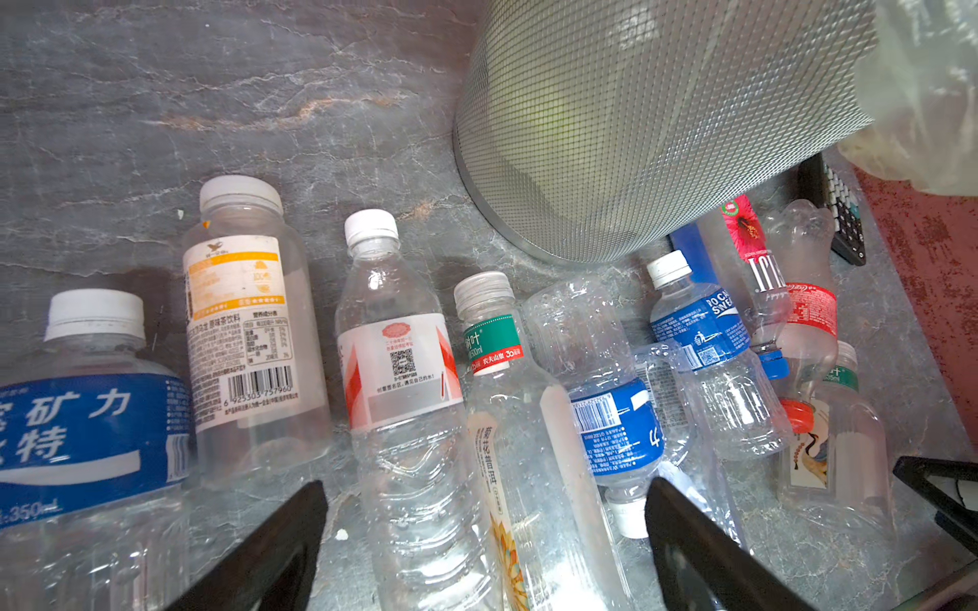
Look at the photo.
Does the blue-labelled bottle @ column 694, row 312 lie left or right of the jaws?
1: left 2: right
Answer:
2: right
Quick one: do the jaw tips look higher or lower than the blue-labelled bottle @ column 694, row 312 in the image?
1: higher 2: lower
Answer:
2: lower
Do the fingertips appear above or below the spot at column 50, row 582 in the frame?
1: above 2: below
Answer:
1: above
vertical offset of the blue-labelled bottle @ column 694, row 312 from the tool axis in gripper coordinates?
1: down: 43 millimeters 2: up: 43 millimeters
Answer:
1: down: 43 millimeters
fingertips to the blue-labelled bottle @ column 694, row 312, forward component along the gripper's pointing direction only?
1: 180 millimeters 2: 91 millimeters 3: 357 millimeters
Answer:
1: 180 millimeters
